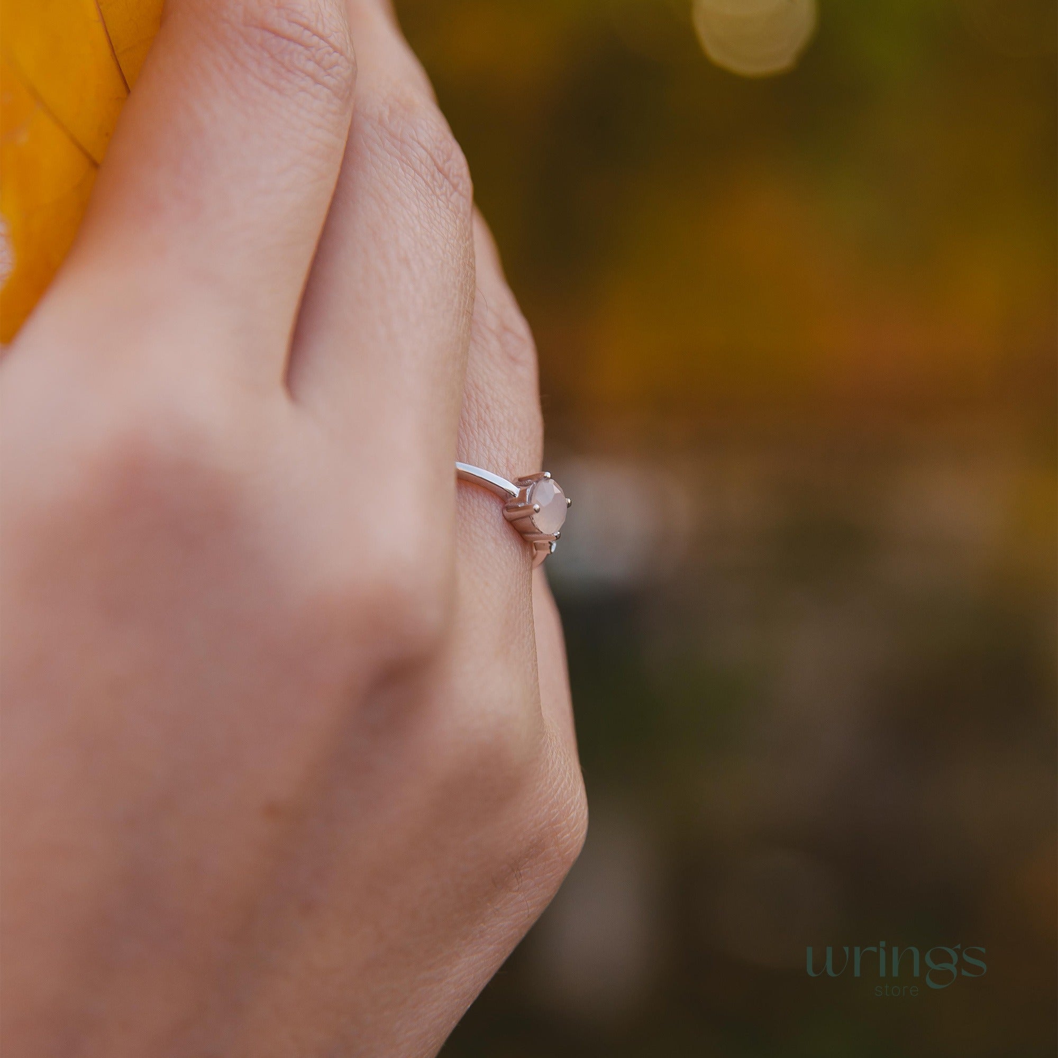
[INFO] greater camera distance (pixel (x=422, y=582), the ring located at (x=526, y=504)): ring located at (x=526, y=504)
[INFO] measured distance pixel (x=0, y=264) to pixel (x=123, y=411) (m): 0.02
[INFO] viewer distance to the thin silver band located at (x=486, y=480) (m): 0.13
[INFO] depth to pixel (x=307, y=171) (m): 0.11
[INFO] pixel (x=123, y=411) observed depth (m): 0.10
[INFO] distance from the thin silver band located at (x=486, y=480) to pixel (x=422, y=582) (m): 0.02
[INFO] pixel (x=0, y=264) depth estimate (m): 0.11
